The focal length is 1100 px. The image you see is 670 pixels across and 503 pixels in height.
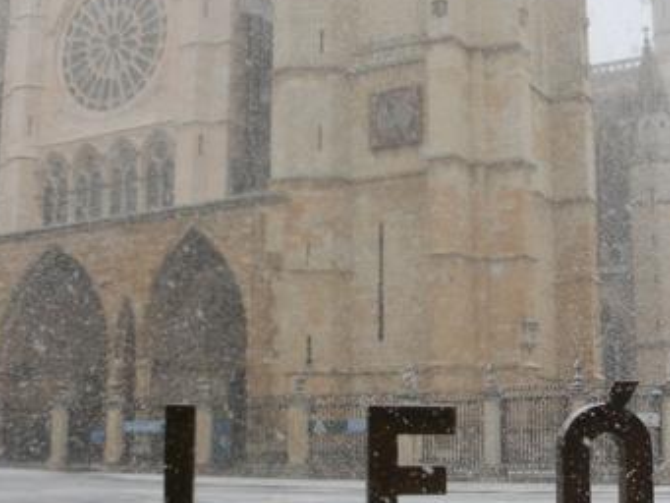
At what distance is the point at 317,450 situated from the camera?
24.5 meters

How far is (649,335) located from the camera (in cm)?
3543

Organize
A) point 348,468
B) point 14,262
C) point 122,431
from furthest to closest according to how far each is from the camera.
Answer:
point 14,262, point 122,431, point 348,468

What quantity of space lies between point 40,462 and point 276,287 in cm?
868

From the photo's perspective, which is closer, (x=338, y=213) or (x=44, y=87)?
(x=338, y=213)

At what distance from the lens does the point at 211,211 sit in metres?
29.1

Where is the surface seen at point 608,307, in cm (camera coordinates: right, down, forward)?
(935, 192, 3724)

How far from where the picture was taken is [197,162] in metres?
32.5

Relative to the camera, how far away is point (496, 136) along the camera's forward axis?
91.3 ft

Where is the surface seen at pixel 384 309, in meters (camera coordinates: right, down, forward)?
(1.23, 1.45, 27.55)

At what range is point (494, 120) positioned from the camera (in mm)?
27937

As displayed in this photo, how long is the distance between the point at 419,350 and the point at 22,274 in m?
12.8

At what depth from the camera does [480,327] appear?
26.7 meters

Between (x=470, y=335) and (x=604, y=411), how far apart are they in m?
21.6

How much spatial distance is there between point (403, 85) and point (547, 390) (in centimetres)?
917

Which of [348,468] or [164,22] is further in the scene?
[164,22]

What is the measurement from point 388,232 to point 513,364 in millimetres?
4616

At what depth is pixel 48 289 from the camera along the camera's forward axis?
33.3 meters

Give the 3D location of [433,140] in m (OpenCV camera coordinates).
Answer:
(2.42, -2.74, 27.08)

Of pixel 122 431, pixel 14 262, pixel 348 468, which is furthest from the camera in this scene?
pixel 14 262

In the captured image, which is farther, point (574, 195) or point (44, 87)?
point (44, 87)

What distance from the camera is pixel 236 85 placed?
3316 cm

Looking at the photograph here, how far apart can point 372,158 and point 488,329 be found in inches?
212
